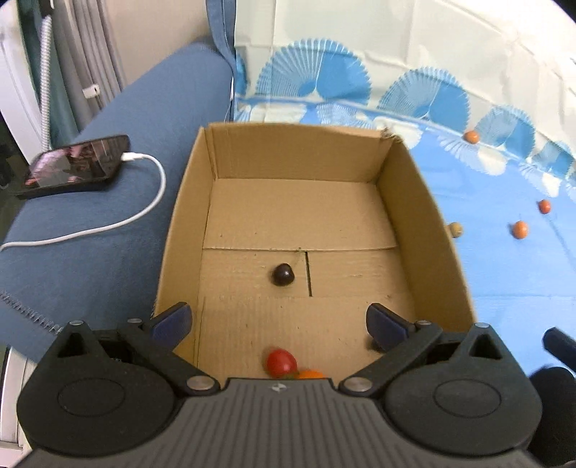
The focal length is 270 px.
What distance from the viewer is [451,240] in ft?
0.778

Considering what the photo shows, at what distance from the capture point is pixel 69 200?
0.205m

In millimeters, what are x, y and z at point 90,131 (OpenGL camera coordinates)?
(-259, 147, -274)

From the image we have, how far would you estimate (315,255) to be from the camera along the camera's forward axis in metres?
0.339

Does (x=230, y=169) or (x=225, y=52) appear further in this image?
(x=225, y=52)

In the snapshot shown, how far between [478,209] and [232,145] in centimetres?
47.8

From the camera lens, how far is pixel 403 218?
1.100ft

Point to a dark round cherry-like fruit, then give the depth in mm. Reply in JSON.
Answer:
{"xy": [283, 274], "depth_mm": 302}

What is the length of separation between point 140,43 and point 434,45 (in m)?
0.856

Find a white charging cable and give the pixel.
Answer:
[119,224]

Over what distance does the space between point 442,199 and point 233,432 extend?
0.519 metres

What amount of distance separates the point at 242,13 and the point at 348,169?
1.422 ft

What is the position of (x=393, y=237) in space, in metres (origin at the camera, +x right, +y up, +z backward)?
(0.157, 0.005, -0.354)

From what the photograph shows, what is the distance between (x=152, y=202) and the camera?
24.0cm

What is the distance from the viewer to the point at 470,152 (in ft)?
1.739

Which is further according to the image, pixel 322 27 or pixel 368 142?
pixel 322 27

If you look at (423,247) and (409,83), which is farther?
(409,83)

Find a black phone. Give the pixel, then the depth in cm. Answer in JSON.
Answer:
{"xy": [76, 165], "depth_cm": 21.7}

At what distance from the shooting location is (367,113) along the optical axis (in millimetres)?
566

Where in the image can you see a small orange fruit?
(310,374)

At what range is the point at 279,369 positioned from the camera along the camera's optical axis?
9.17 inches
